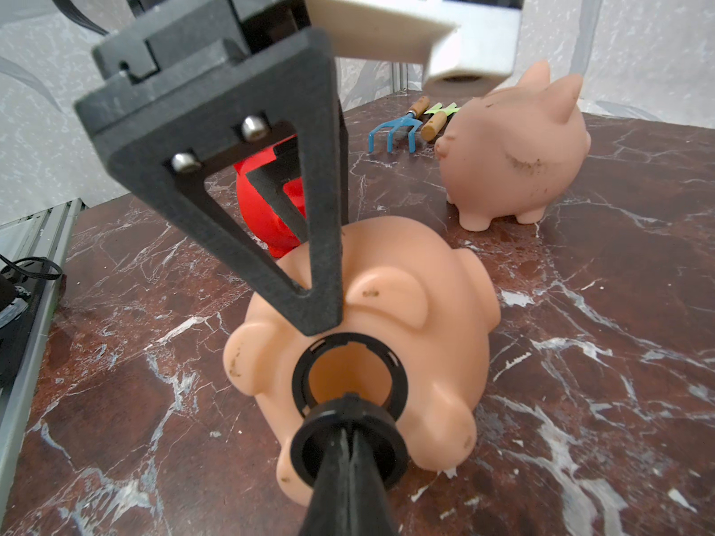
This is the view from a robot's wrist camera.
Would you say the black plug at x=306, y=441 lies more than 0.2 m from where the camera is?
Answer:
no
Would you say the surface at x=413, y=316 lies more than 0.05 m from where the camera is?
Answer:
yes
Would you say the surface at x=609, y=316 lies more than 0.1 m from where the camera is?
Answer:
yes
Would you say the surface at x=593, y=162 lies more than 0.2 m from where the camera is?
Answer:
yes
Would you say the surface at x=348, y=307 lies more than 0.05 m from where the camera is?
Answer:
yes
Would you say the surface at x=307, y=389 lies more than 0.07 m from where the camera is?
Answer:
yes
